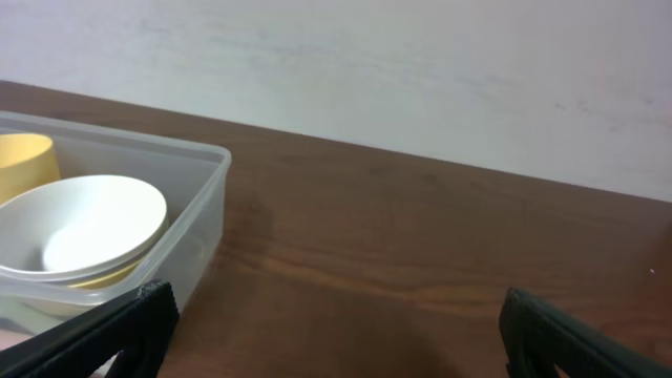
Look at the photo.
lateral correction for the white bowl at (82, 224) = left
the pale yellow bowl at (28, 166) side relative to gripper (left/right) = left
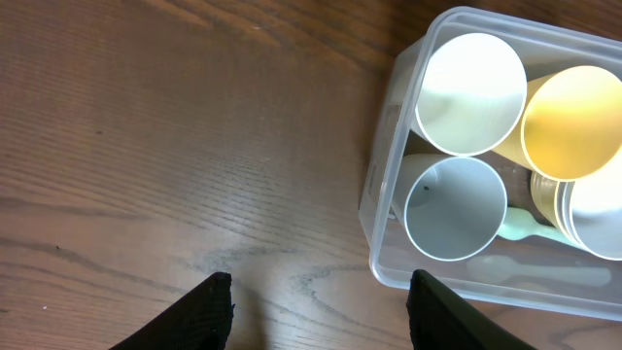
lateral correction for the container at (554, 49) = right
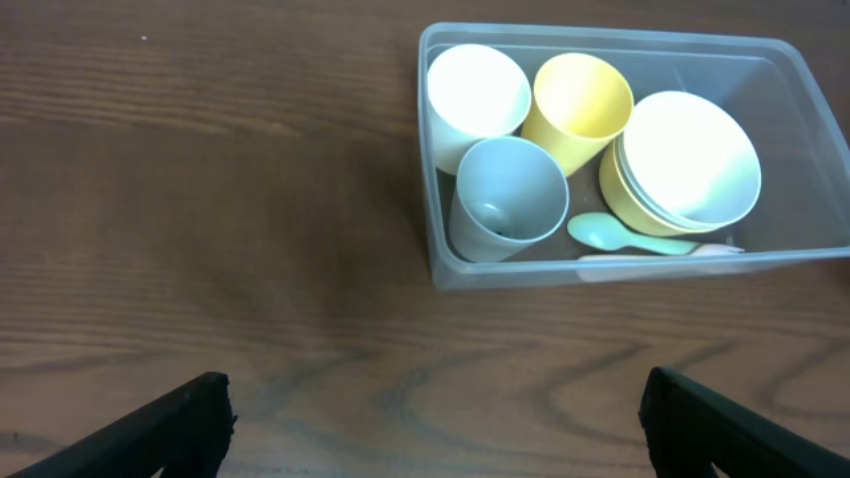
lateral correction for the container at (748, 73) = right
